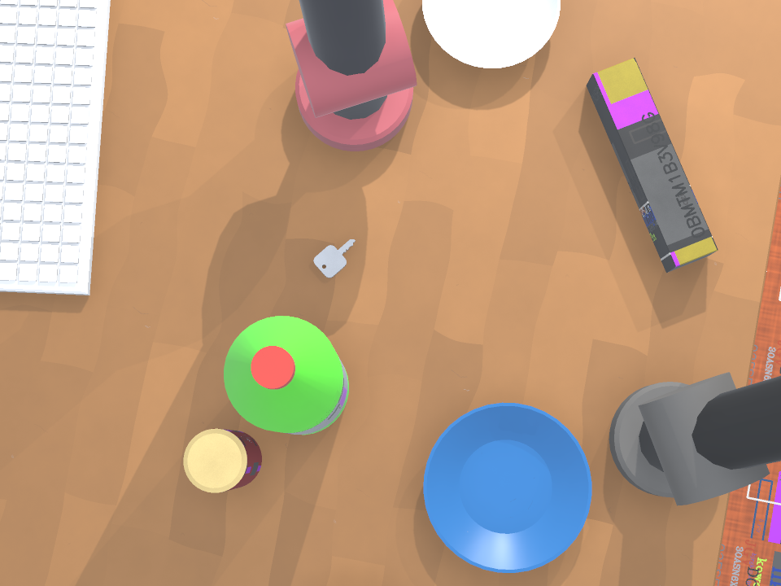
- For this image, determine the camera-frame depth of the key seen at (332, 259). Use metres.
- about 1.217 m
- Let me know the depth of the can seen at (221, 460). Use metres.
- about 1.065 m
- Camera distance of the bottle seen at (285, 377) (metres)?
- about 0.896 m
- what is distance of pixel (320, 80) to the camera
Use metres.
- about 1.074 m
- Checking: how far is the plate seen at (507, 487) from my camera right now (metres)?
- about 1.191 m
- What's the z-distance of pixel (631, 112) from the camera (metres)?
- about 1.197 m
